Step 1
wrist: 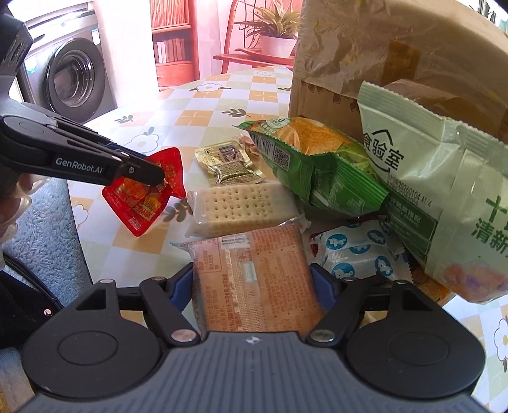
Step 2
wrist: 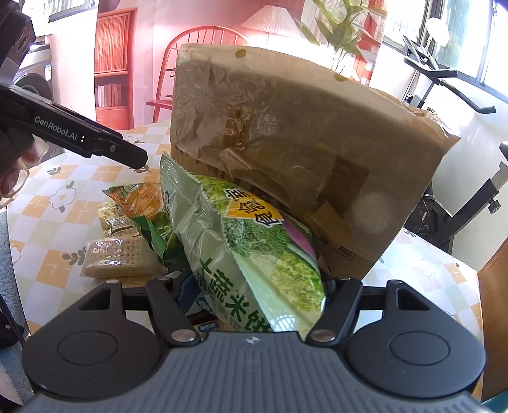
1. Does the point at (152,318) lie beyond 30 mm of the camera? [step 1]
yes
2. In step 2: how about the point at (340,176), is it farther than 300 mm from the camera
no
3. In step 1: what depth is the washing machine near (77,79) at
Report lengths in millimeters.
929
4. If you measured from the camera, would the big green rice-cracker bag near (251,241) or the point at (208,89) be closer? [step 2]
big green rice-cracker bag near (251,241)
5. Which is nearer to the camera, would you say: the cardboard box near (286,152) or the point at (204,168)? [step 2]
cardboard box near (286,152)
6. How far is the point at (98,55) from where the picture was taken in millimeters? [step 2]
693
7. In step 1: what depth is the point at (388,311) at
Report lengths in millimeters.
63
